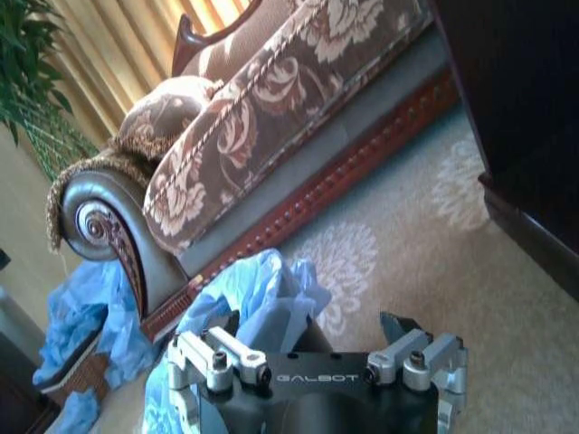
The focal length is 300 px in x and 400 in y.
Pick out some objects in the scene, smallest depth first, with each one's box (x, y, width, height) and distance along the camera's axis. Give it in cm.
- dark wooden cabinet: [431, 0, 148, 300]; 47.7 cm
- brown floral sofa: [56, 0, 402, 340]; 77.3 cm
- brown floral pillow: [109, 76, 111, 83]; 100.5 cm
- blue plastic bag: [96, 262, 64, 127]; 122.7 cm
- brown wicker basket: [41, 334, 68, 73]; 137.0 cm
- blue plastic bag: [33, 261, 88, 123]; 141.6 cm
- green leafy plant: [0, 0, 97, 180]; 169.3 cm
- yellow curtain: [51, 0, 199, 147]; 233.5 cm

